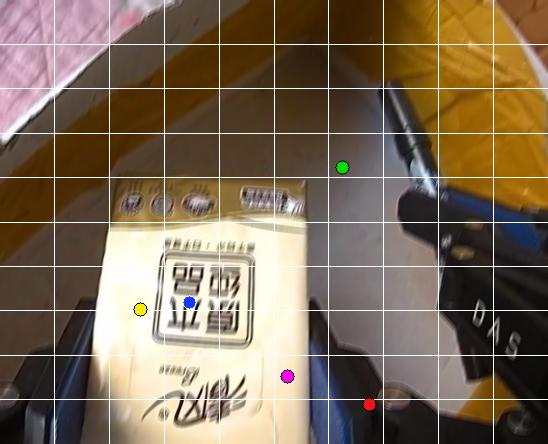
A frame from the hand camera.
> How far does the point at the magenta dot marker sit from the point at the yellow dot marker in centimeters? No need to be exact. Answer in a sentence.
The 3D distance between the point at the yellow dot marker and the point at the magenta dot marker comes to 4 cm.
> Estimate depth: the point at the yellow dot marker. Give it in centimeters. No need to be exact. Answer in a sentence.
In camera coordinates, the point at the yellow dot marker has a depth of 10 cm.
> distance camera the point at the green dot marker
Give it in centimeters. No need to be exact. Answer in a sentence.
From the lens, the point at the green dot marker is about 27 cm away.
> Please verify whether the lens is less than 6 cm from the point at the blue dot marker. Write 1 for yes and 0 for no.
0
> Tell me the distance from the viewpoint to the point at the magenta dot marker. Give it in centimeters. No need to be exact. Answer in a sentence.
The range from the camera to the point at the magenta dot marker is 10 cm.
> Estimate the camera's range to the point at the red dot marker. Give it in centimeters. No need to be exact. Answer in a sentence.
The point at the red dot marker appears at a camera distance of 8 cm.
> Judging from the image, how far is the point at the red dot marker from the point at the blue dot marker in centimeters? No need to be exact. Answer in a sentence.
From the point at the red dot marker to the point at the blue dot marker it is 5 cm.
